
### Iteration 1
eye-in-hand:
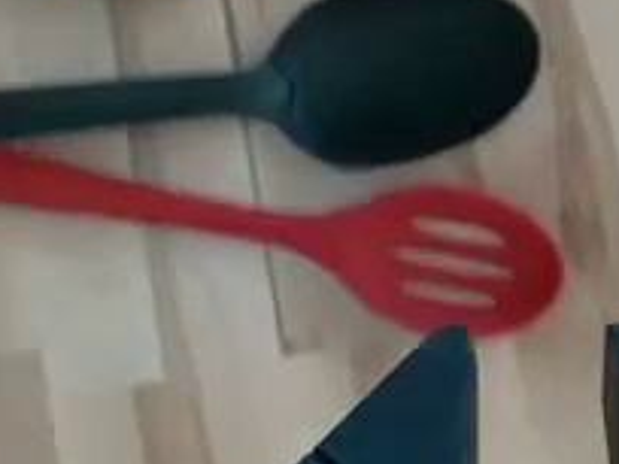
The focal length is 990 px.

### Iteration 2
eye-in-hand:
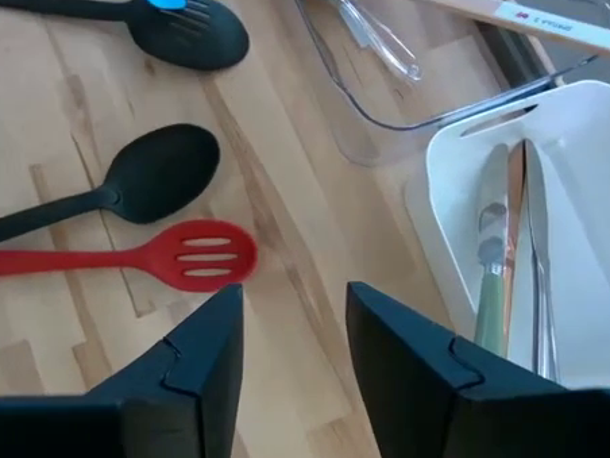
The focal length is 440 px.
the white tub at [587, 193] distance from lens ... 35cm.
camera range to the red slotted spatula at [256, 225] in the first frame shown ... 37cm.
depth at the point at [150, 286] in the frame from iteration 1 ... 39cm.
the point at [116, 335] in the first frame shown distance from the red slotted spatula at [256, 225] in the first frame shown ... 7cm.
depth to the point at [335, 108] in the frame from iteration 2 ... 38cm.
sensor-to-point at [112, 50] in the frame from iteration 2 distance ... 37cm.
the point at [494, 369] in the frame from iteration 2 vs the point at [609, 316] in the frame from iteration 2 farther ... The point at [609, 316] in the frame from iteration 2.
